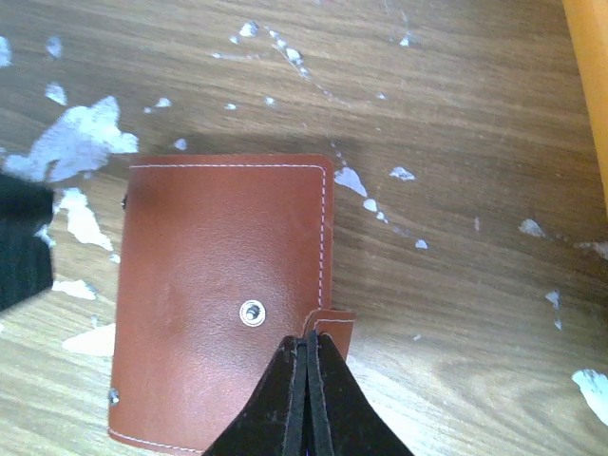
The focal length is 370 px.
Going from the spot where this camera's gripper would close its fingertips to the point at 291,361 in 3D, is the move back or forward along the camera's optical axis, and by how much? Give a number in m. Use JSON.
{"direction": "back", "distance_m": 0.018}

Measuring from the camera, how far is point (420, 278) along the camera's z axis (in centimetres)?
13.6

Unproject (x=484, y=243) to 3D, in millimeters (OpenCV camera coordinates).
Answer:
(65, 5, 133)

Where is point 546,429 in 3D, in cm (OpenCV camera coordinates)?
(8.7, 7.2, 13.2)

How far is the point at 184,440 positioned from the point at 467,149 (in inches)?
5.62

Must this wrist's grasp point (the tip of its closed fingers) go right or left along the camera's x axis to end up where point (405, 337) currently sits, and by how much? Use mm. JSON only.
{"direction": "right", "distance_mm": 36}

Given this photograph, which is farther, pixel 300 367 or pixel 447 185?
pixel 447 185

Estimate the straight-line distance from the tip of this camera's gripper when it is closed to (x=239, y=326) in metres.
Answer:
0.034

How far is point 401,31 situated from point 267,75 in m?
0.052

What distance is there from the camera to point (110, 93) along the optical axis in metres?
0.149

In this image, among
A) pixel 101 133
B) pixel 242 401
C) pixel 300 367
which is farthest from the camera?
pixel 101 133

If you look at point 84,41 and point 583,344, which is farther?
point 84,41

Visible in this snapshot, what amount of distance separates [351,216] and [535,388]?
9.1 cm

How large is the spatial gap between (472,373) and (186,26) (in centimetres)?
17.1

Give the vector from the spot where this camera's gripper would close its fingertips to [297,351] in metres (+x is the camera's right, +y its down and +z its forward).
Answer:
(-0.002, -0.005, -0.012)

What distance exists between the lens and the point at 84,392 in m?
0.153

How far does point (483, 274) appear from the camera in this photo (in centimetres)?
13.3

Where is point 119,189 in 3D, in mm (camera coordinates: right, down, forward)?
(-75, -16, 150)

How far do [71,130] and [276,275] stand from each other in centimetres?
10.8

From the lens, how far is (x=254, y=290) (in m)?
0.121

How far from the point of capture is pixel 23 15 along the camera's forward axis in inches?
6.03

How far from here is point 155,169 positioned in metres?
0.127

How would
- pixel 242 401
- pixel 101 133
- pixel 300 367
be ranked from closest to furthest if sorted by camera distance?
1. pixel 300 367
2. pixel 242 401
3. pixel 101 133

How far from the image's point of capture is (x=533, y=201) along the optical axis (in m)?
0.131

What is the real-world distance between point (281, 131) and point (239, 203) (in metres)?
0.037

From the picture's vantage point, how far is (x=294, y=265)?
12.0 cm
